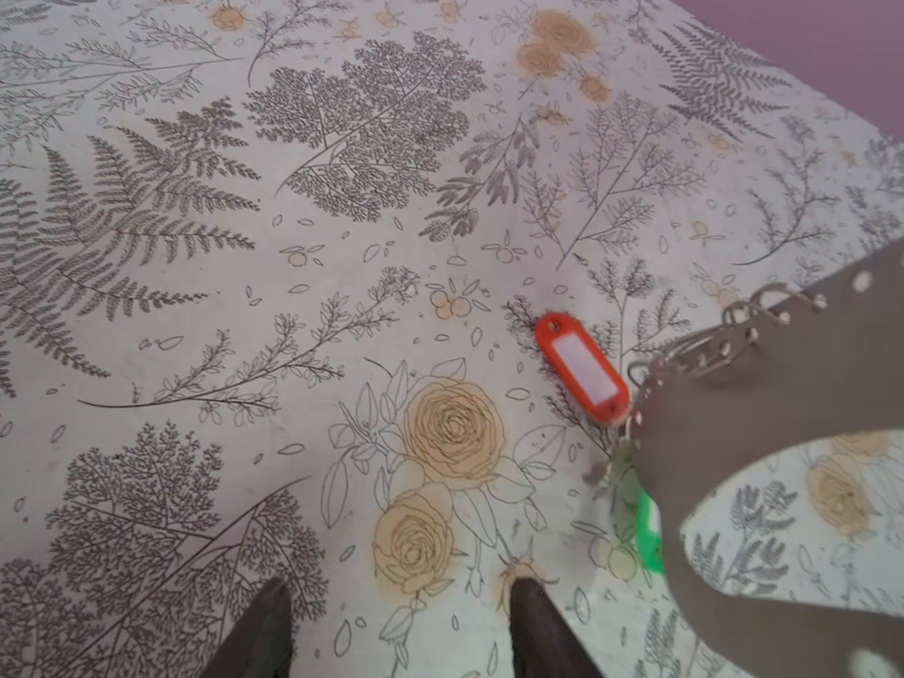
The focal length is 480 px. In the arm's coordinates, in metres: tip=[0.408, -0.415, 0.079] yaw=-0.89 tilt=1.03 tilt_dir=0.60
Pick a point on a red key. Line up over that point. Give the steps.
Red key: at (582, 370)
Spot straight below the gripper: (370, 625)
Gap right in the picture ≈ 0.086 m
Gap up in the picture ≈ 0.085 m
Picture right, in the arm's axes = (cos(yaw), sin(yaw)) = (cos(-0.89), sin(-0.89)) = (0.629, -0.777)
Picture up, in the arm's axes = (-sin(yaw), cos(yaw)) = (0.777, 0.629)
Move = gap right × picture right + gap up × picture up = 0.086 × (0.629, -0.777) + 0.085 × (0.777, 0.629) = (0.120, -0.013) m
Target = tip + move = (0.408, -0.415) + (0.120, -0.013) = (0.528, -0.428) m
Length of the move = √(0.120² + (-0.013)²) = 0.121 m
Lined up already (within 0.02 m)? 0.121 ≥ 0.02, so no
